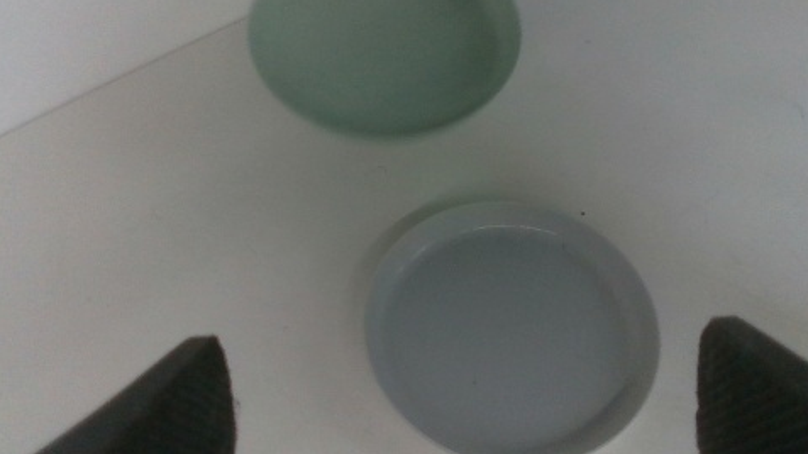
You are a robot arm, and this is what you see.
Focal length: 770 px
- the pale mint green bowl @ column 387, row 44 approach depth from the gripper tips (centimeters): 43.6
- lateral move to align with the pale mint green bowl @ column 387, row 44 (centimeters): 4.4 to the left
